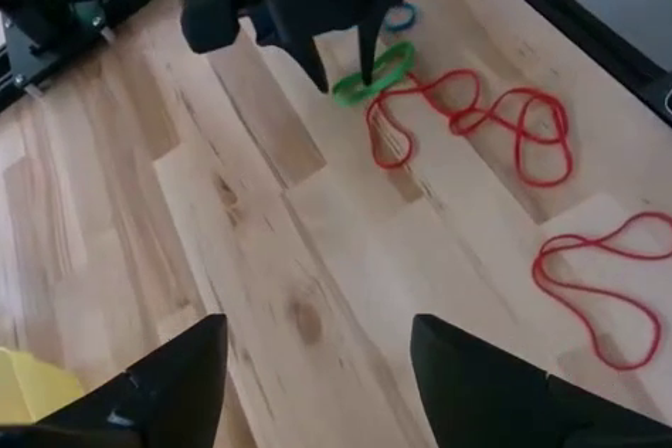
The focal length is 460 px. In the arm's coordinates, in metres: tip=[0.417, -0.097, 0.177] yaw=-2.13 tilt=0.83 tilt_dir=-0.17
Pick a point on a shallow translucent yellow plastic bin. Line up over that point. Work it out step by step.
Shallow translucent yellow plastic bin: pixel (46, 389)
Spot straight below the gripper: (426, 407)
Gap right in the picture ~ -0.247 m
Gap up in the picture ~ 0.015 m
Picture right, in the arm's axes = (cos(yaw), sin(yaw)) = (cos(-2.13), sin(-2.13)) = (-0.531, -0.848)
Picture up, in the arm's axes = (-sin(yaw), cos(yaw)) = (0.848, -0.531)
Move = gap right * picture right + gap up * picture up = -0.247 * (-0.531, -0.848) + 0.015 * (0.848, -0.531) = (0.144, 0.201) m
Target = tip + move = (0.417, -0.097) + (0.144, 0.201) = (0.561, 0.104) m
Distance to move = sqrt(0.144**2 + 0.201**2) = 0.247 m
Lined up before the move (within 0.02 m)? 0.247 >= 0.02, so no
